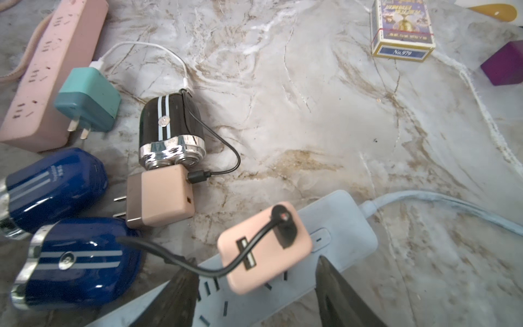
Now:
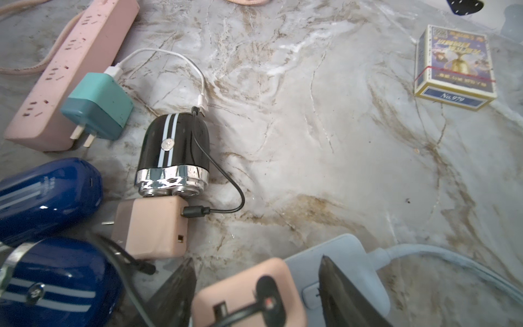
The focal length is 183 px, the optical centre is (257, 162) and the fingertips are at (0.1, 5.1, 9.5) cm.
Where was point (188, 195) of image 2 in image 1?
[189, 163]
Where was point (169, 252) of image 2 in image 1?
[181, 209]
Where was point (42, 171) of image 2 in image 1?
[46, 162]
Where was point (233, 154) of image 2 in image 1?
[223, 126]
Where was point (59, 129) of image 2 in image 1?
[53, 125]
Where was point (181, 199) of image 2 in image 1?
[184, 167]
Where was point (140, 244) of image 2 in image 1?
[154, 207]
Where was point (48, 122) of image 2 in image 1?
[42, 119]
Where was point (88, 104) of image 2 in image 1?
[81, 96]
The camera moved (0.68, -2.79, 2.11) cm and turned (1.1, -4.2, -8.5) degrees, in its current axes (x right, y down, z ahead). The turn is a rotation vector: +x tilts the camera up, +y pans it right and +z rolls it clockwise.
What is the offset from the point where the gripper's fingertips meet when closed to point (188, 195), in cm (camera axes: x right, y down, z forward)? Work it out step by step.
Match in image 1: (189, 163)
Lens distortion: small
Without the rotation = (189, 163) rotated by (-1.1, 4.2, 8.5) degrees = (204, 158)
Shift in y = 158 - 195 = -37 px
Pixels from centre = 158 - 162 = -4 px
Depth = (focal length * move down - pixels from centre * move ahead) / shift = (183 * (-2.79) - (-4) * 2.11) / (-37) = (-510.57 - (-8.44)) / (-37) = -502.13 / (-37) = 13.6 cm
Right of the camera: about -5.1 cm
Down from the camera: about 2.3 cm
Offset = (right, down, depth) - fingertips = (-5.1, 2.3, 13.6) - (0.1, 5.1, 9.5) = (-5.2, -2.8, 4.1) cm
If I closed now, would that point be between the fingertips? no
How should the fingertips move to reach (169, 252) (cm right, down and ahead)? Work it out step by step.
Match in image 1: (181, 209)
Lens distortion: small
Without the rotation = (181, 209) rotated by (-1.1, 4.2, 8.5) degrees = (190, 201)
Shift in y = 201 - 252 = -51 px
Pixels from centre = 201 - 162 = 39 px
Depth = (focal length * move down - pixels from centre * move ahead) / shift = (183 * (-2.79) - 39 * 2.11) / (-51) = (-510.57 - 82.29) / (-51) = -592.86 / (-51) = 11.6 cm
Right of the camera: about -5.6 cm
Down from the camera: about 5.3 cm
Offset = (right, down, depth) - fingertips = (-5.6, 5.3, 11.6) - (0.1, 5.1, 9.5) = (-5.7, 0.2, 2.1) cm
If I closed now, would that point be between the fingertips? no
